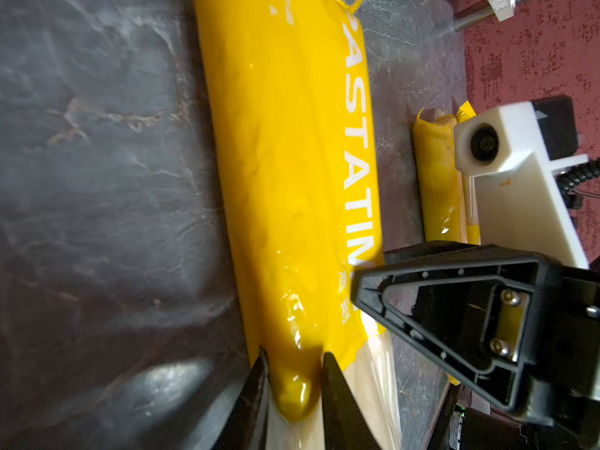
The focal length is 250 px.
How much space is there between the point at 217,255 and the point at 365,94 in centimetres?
9.3

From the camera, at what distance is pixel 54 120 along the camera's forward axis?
62 millimetres

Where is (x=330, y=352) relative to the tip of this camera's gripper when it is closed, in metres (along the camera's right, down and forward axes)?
(0.014, -0.005, 0.002)

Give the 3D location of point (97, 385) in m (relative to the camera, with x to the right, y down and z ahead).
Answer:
(-0.056, 0.041, 0.068)

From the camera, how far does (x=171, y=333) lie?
0.083 m

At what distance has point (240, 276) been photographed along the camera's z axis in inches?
3.67

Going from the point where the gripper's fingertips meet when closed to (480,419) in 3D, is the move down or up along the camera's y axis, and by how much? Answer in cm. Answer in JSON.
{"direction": "down", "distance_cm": 15.3}

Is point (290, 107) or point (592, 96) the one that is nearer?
point (290, 107)

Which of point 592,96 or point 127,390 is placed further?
point 592,96

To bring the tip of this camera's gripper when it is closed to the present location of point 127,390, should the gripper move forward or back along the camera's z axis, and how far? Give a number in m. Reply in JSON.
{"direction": "back", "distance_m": 0.021}

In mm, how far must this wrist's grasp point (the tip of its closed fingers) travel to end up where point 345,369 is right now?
40

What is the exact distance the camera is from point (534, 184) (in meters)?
0.131

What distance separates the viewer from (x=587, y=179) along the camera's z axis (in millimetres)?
136

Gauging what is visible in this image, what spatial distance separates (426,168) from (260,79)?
8.50 inches

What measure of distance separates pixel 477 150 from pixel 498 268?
2.67 inches

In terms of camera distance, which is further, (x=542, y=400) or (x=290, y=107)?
(x=542, y=400)

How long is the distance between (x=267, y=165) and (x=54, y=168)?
54mm

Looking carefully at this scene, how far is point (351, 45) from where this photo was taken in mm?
108

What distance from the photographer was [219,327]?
3.76 inches

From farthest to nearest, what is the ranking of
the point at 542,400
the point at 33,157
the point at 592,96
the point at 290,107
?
the point at 592,96 → the point at 542,400 → the point at 290,107 → the point at 33,157

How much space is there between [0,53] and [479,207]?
21.0 cm

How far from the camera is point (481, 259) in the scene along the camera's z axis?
11.7 cm

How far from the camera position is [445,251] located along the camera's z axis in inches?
5.97

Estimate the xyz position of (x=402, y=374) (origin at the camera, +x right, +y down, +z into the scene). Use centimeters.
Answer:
(9.0, 12.2, 22.4)

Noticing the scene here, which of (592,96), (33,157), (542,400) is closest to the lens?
(33,157)

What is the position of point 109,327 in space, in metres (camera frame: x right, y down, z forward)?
(-0.054, 0.027, 0.070)

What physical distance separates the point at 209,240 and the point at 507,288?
0.132m
